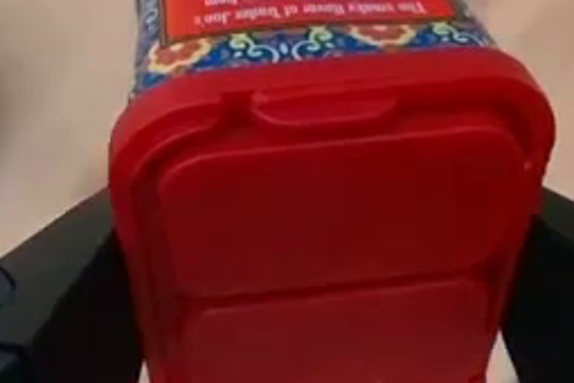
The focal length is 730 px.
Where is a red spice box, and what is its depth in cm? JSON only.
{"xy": [318, 125], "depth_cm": 7.0}
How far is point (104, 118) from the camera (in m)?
0.28
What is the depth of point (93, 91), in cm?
28.1
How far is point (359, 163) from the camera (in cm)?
7.2
